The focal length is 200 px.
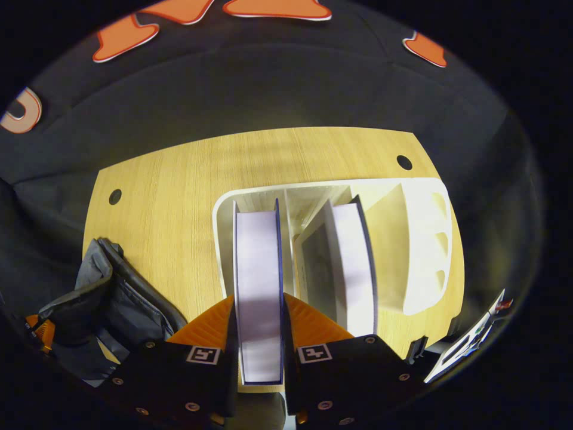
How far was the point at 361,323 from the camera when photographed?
130mm

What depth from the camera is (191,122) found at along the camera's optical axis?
375 millimetres

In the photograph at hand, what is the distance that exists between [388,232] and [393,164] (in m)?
0.31

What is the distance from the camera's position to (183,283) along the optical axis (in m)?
0.35

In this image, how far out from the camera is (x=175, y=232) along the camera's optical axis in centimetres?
38.5

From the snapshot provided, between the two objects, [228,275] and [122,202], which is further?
[122,202]

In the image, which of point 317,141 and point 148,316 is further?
point 317,141

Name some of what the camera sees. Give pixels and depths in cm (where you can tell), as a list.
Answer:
- bag (110, 298): 26.9 cm
- shelf (426, 239)

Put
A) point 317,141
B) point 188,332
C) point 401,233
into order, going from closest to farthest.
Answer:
point 188,332 → point 401,233 → point 317,141

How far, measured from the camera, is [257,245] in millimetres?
141

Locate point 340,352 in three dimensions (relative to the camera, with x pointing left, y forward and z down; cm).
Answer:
(-2.8, 6.3, 6.8)

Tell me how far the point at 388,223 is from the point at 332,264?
0.531 ft

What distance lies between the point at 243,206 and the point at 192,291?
26.3 cm

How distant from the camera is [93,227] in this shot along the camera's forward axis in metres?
0.37

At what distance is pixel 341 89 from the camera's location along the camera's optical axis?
321mm

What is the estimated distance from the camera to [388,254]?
0.27m

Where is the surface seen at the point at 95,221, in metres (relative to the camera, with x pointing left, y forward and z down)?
(0.605, 0.380, 0.017)

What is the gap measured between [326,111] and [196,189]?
1.292 feet
